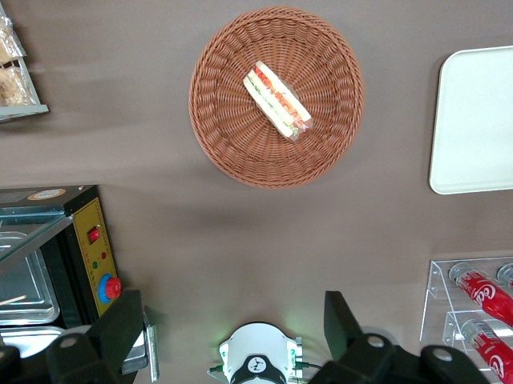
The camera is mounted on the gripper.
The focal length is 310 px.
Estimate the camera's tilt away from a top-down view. Approximately 19 deg.
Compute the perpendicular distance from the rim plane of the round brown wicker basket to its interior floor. Approximately 4.7 centimetres.
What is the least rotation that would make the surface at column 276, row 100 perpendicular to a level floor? Approximately 49 deg.
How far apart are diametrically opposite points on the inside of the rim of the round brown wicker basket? Approximately 27.2 centimetres.
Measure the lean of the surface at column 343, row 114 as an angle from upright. Approximately 29 deg.
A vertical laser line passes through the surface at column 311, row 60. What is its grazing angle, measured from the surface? Approximately 88 deg.
